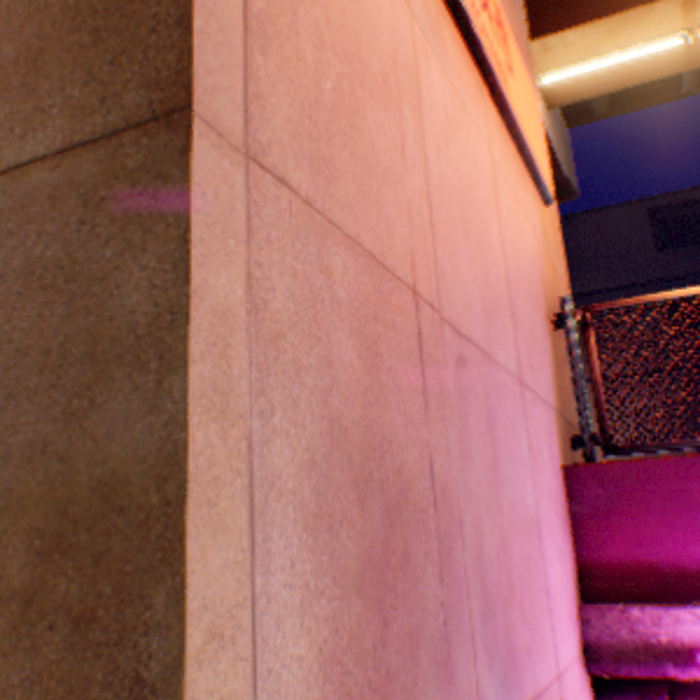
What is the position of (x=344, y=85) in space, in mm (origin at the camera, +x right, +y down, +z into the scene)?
(-25, -875, 2392)

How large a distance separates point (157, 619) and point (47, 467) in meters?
0.39

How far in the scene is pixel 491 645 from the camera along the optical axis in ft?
9.59

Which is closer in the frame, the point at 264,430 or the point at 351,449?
the point at 264,430

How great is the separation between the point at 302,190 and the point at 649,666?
3.92m

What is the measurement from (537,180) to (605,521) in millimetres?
2870

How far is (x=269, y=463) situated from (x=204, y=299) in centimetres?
38

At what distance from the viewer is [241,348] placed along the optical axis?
1552 mm

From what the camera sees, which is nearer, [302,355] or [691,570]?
[302,355]

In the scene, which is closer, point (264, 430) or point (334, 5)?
point (264, 430)

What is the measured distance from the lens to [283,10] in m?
2.02

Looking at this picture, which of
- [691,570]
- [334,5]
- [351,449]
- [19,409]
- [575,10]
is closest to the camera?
[19,409]

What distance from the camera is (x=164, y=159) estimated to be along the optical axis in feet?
4.96

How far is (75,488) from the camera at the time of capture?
4.65 ft

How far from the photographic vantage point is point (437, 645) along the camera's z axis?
2.38m

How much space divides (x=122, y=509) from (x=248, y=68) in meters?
1.07

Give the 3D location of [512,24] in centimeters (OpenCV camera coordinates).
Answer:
(155, -318, 711)

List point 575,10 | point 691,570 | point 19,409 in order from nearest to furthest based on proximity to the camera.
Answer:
point 19,409
point 691,570
point 575,10

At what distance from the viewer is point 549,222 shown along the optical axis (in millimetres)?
7096

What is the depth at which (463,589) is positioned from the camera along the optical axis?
8.89 feet

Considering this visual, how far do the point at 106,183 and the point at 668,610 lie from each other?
428 cm

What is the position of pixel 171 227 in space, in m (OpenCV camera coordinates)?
(-0.36, -0.25, 1.46)

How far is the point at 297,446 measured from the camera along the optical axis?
1718mm
